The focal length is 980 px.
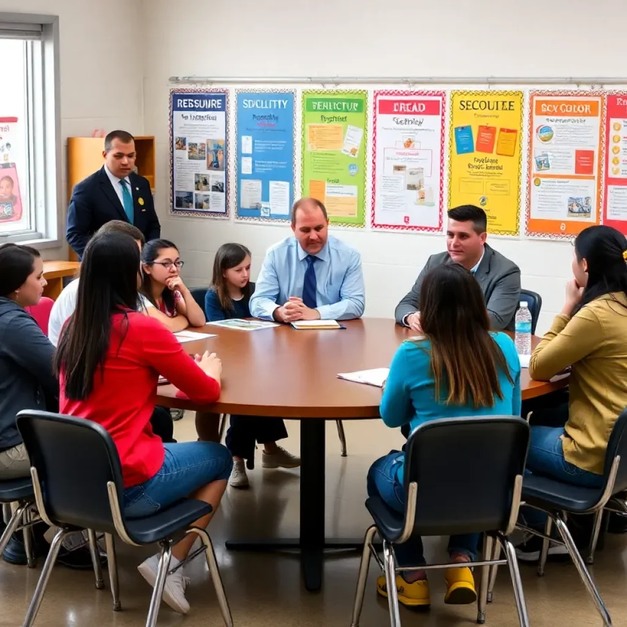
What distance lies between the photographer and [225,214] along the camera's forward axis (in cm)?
687

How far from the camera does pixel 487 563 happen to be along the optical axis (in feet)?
9.62

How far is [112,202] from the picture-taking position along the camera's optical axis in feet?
19.8

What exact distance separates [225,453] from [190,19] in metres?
4.35

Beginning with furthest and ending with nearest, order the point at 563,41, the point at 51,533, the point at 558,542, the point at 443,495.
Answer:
the point at 563,41 > the point at 51,533 > the point at 558,542 > the point at 443,495

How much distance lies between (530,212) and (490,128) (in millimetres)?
559

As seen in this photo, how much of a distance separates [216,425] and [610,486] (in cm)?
192

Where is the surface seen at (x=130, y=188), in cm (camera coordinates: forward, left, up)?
(622, 116, 79)

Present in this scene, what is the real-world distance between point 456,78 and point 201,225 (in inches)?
83.3

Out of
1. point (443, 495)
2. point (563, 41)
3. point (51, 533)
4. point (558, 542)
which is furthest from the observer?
point (563, 41)

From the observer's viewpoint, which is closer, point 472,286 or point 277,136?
point 472,286

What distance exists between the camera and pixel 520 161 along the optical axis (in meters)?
5.85

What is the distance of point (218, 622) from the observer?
3287 mm

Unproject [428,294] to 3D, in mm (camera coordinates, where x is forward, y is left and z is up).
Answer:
(2908, -342, 57)

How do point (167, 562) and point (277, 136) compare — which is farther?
point (277, 136)

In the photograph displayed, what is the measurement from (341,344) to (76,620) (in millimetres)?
1447

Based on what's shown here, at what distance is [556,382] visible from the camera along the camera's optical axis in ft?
11.3

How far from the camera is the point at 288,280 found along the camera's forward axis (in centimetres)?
468

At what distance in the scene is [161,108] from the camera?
702cm

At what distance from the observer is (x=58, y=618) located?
3.33m

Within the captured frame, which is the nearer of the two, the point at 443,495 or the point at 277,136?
the point at 443,495

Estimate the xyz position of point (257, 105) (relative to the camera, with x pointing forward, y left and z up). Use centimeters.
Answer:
(662, 38, 140)

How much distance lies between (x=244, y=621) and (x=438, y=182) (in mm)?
3497
